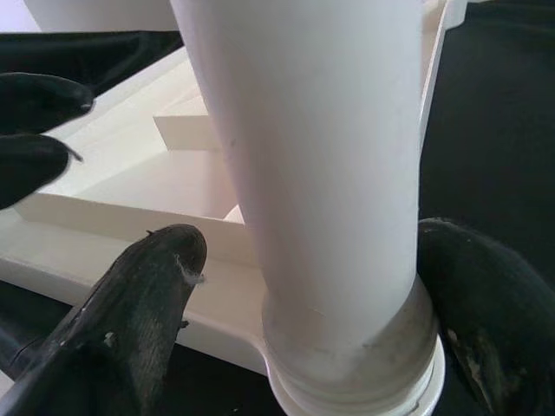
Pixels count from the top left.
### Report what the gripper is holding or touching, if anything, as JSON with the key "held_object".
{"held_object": "white cylindrical object"}

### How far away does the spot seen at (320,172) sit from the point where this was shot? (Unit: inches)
around 2.2 inches

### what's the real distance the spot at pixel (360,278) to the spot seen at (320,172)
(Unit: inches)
around 0.9 inches

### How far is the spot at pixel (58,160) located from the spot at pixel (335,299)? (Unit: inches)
around 4.7 inches

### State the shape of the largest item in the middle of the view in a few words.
A long, smooth cylinder

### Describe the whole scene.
A white, tube-like object stands in the center of the view, between dark, worn gripper fingers. Behind it is a white tray-like structure with raised edges and inner dividers. The surface around the structure is black.

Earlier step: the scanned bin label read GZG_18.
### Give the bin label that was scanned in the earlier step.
The scanned bin label was GZG_18.

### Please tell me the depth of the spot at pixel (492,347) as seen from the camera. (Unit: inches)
around 2.4 inches

